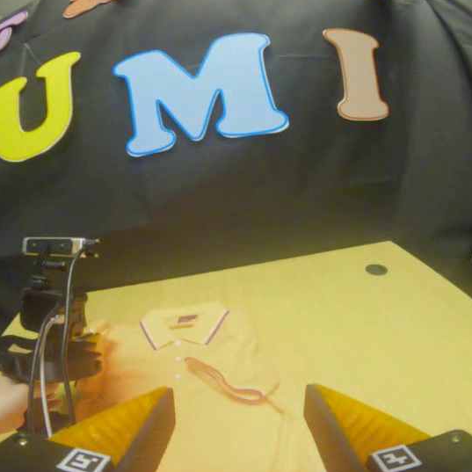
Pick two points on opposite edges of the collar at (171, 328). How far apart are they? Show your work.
True size ≈ 15.6 cm
Endpoints: (143, 332), (223, 321)
Apparent size = √((223 − 143)² + (332 − 321)²) = 81 px
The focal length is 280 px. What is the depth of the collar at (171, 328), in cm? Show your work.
Depth = focal length × true size / apparent size = 280 × 15.6 / 81 = 53.9 cm
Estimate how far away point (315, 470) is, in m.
0.24
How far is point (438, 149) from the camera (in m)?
0.54
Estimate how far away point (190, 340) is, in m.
0.48
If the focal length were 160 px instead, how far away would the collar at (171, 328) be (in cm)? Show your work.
Depth = focal length × true size / apparent size = 160 × 15.6 / 81 = 30.8 cm
